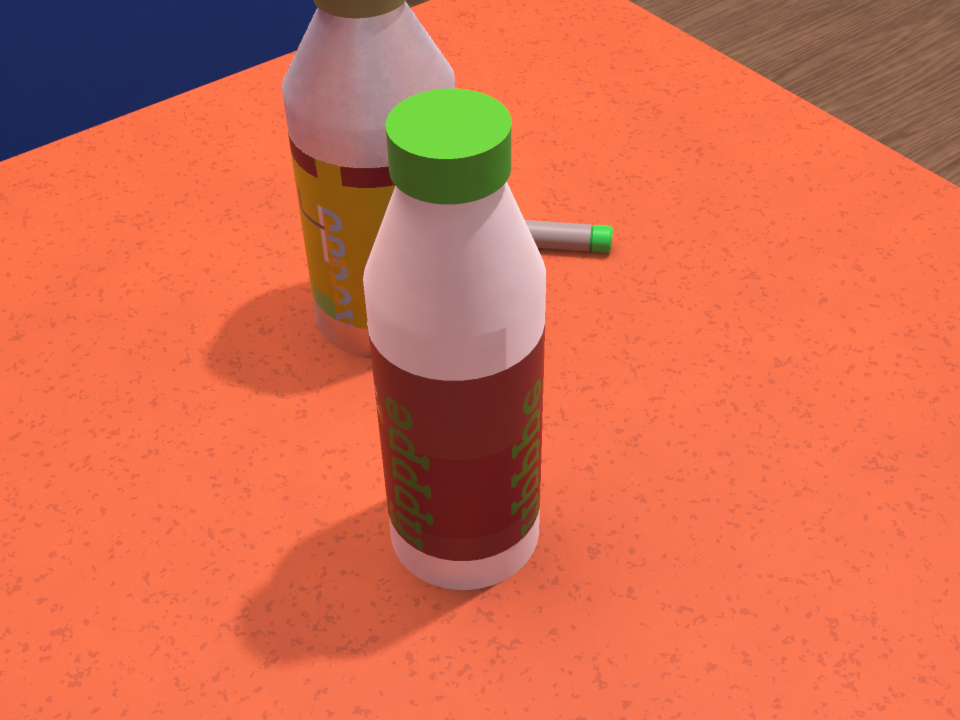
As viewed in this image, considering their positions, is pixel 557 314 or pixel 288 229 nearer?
pixel 557 314

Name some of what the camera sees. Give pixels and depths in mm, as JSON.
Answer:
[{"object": "bottle", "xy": [457, 344], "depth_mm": 309}]

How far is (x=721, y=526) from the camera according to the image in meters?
0.40

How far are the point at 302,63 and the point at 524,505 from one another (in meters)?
0.16

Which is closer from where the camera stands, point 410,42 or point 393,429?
point 393,429

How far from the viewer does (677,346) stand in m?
0.46

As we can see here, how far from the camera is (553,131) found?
56.4cm

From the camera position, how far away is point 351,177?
40.0cm

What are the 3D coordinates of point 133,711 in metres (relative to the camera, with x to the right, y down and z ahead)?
(-0.100, 0.102, 0.355)

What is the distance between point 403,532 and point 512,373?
7.9 centimetres

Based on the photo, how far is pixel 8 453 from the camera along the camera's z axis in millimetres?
427

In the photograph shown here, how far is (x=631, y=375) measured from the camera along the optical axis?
45.0cm

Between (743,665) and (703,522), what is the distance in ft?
0.18

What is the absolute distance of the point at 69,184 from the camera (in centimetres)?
54.0

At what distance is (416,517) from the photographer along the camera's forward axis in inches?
14.34

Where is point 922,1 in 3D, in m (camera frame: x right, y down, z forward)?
(0.778, -0.631, 2.158)

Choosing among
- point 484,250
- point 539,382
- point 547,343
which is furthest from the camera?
point 547,343
